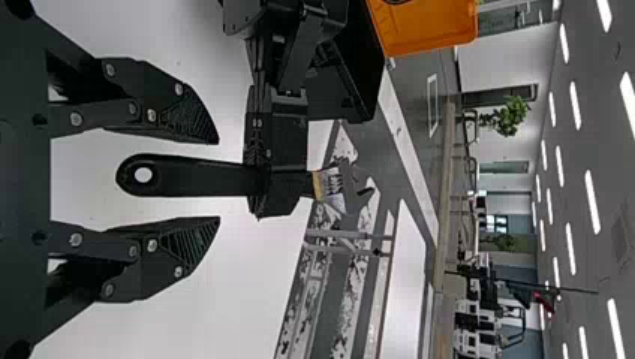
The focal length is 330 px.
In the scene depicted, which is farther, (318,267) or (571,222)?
(571,222)

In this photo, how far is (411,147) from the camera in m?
4.787

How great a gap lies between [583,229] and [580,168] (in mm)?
1254

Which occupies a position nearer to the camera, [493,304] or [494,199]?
[493,304]

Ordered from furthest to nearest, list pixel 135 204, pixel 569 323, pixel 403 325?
pixel 569 323 → pixel 403 325 → pixel 135 204

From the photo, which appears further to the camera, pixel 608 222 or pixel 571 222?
pixel 571 222

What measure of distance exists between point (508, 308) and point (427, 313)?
6578 mm

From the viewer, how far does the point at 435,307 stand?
612.6 cm

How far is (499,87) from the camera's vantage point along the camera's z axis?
30.473ft

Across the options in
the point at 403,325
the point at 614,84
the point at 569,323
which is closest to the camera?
the point at 403,325

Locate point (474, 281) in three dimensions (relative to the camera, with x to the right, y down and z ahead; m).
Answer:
(3.887, 2.673, 8.305)

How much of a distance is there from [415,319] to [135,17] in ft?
5.090

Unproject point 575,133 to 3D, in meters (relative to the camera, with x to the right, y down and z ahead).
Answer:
(5.366, -0.939, 6.829)

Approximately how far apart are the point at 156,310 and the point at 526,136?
11.599 m

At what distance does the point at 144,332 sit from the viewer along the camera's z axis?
14.16 inches

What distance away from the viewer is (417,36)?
654 millimetres

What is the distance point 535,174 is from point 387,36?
1191.3 cm

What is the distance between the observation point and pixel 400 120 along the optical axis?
4297 mm

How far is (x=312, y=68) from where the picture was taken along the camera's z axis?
504mm

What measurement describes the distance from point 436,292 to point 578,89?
5.068 meters

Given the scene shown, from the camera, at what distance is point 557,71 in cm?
819.4

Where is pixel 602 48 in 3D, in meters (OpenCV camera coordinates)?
(4.577, -2.120, 5.275)

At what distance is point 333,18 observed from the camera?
25.8 centimetres
